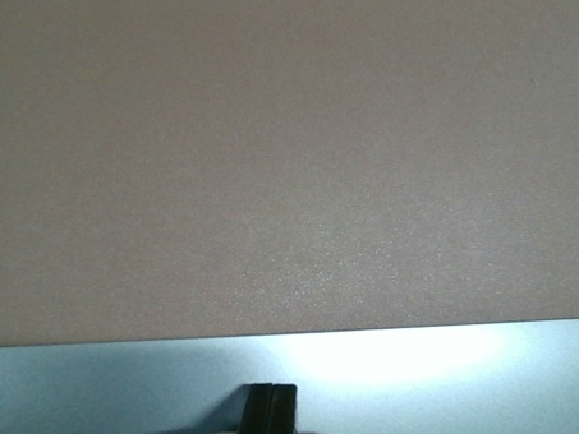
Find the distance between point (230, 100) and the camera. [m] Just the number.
0.191

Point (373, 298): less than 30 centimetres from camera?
yes

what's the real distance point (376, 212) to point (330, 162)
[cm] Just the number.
2.6

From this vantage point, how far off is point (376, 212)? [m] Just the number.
0.191

